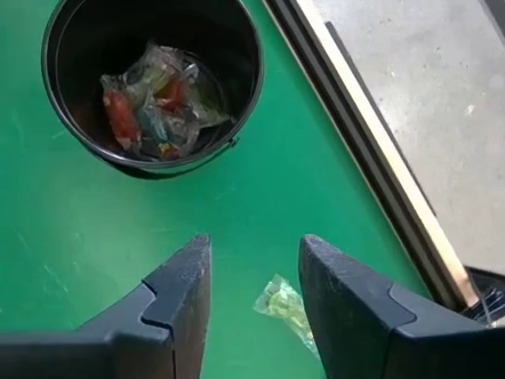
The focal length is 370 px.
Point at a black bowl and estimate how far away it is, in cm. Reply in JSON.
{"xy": [105, 24], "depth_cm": 28.9}
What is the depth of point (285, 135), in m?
0.370
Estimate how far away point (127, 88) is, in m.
0.323
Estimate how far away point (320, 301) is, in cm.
8.8
